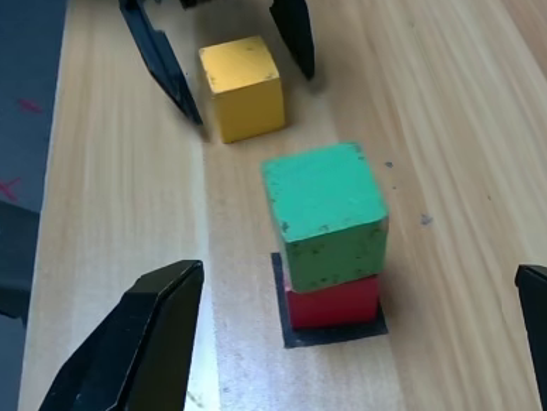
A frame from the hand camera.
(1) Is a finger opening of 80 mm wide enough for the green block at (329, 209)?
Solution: Yes.
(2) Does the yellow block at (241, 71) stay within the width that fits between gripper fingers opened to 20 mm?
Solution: No.
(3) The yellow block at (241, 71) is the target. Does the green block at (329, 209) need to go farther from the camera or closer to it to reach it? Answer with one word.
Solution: farther
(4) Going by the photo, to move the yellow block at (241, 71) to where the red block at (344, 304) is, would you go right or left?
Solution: right
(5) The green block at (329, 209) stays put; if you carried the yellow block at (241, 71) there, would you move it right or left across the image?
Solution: right
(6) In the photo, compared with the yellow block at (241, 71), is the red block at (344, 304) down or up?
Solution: down
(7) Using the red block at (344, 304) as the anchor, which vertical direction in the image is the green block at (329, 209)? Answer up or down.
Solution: up
